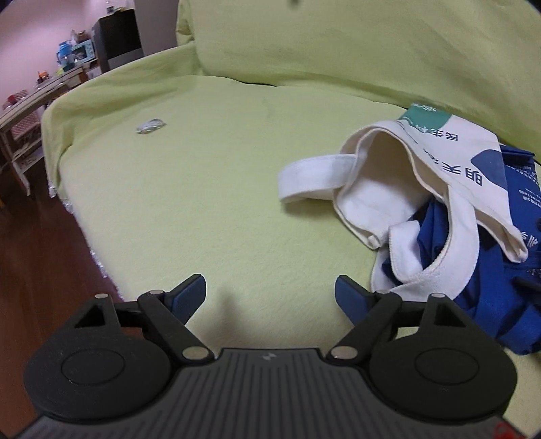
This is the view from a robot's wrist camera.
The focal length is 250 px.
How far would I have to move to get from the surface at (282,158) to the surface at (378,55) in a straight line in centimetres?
33 centimeters.
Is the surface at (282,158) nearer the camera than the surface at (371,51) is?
Yes.
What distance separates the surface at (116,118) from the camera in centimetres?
61 centimeters.
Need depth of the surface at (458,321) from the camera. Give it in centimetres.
7 centimeters.
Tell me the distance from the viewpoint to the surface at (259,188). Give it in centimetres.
28 centimeters.
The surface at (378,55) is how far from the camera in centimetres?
40 centimeters.
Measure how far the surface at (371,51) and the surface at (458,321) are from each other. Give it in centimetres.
53 centimeters.
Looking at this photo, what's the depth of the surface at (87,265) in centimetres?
100 centimeters.
